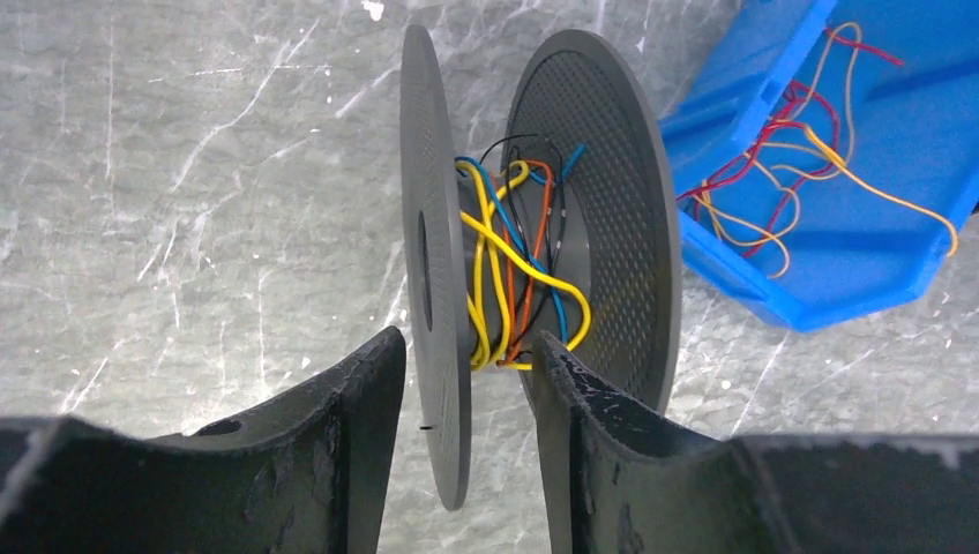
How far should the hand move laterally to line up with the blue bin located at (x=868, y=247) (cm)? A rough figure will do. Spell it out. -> twenty-four centimetres right
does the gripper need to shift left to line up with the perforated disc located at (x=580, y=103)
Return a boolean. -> false
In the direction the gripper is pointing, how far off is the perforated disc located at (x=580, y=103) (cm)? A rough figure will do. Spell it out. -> ten centimetres
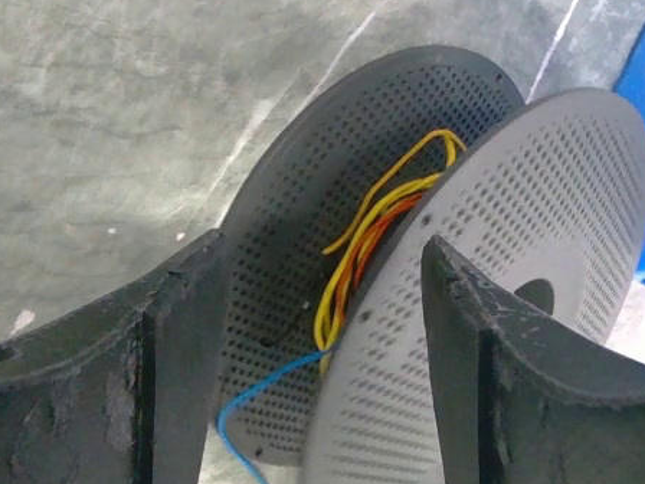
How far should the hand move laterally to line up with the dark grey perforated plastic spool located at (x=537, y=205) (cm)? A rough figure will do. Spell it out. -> seven centimetres right
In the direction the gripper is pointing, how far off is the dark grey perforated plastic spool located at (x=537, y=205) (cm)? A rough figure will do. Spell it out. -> four centimetres
